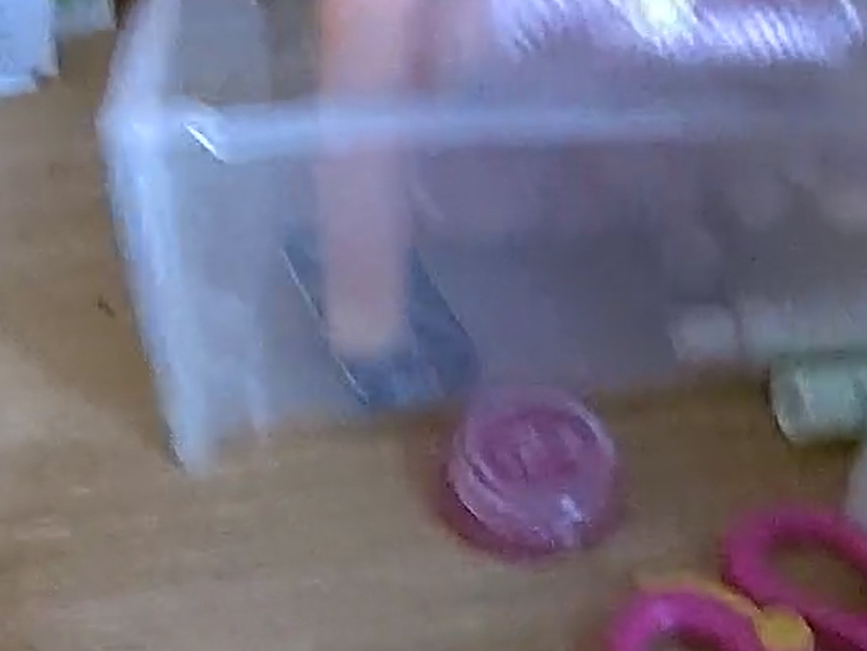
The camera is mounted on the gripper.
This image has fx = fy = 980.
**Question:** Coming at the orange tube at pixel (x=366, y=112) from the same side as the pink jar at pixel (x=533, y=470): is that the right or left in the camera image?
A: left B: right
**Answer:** B: right

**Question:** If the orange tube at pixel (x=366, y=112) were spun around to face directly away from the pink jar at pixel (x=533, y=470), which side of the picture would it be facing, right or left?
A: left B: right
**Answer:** A: left

